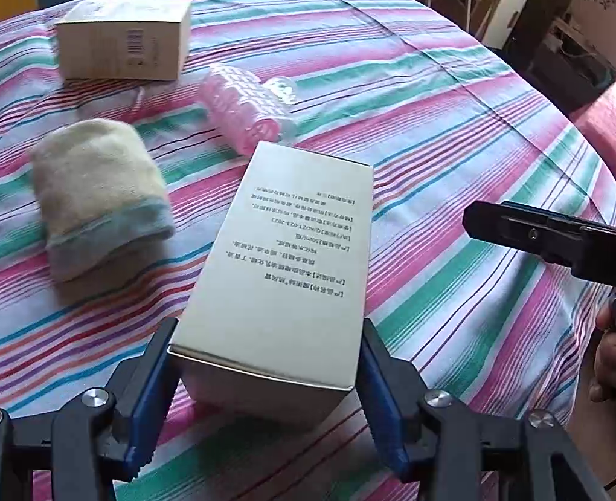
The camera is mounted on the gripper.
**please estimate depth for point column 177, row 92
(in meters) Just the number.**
0.231

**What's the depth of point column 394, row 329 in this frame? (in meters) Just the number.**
0.167

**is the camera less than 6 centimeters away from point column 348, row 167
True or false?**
false

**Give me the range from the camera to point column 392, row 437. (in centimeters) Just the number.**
7.6

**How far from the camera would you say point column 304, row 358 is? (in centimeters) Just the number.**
9.0

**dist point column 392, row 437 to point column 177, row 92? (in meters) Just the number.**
0.244

